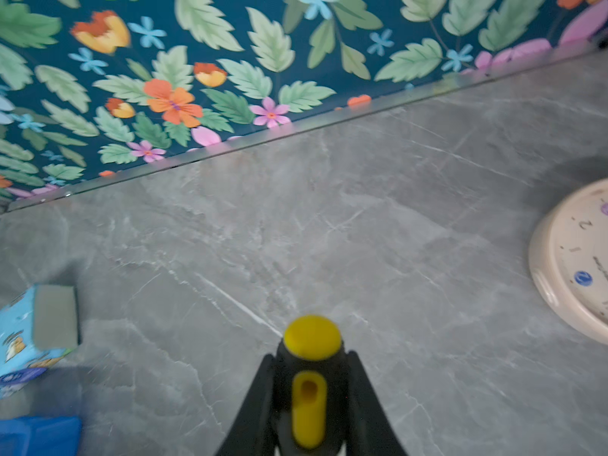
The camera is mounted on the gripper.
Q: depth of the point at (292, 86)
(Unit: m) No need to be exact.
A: 0.32
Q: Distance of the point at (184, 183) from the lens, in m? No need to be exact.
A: 0.41
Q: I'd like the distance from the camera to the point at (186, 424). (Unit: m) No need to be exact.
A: 0.30
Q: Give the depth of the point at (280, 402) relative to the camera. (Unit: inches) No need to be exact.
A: 3
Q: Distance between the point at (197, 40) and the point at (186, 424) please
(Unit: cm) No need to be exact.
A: 40
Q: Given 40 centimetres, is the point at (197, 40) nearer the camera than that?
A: Yes
